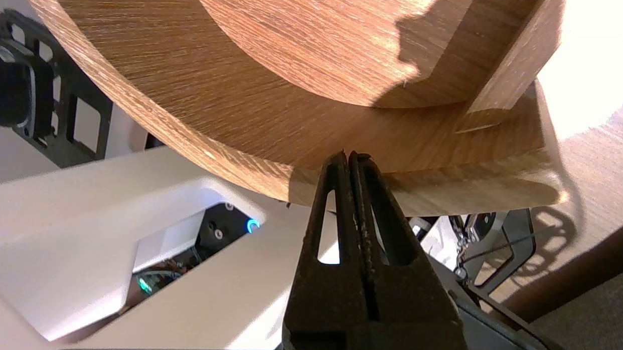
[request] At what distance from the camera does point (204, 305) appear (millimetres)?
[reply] Point (204, 305) sits about 159 millimetres away.
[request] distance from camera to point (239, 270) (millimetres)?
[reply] About 190 millimetres from the camera.
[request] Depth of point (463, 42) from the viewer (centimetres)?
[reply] Somewhere near 17.0 centimetres.
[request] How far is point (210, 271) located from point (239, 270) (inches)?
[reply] My estimate is 0.7 inches.
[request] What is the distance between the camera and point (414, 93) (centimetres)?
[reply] 19.5 centimetres from the camera.
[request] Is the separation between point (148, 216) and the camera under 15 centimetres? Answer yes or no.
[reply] no
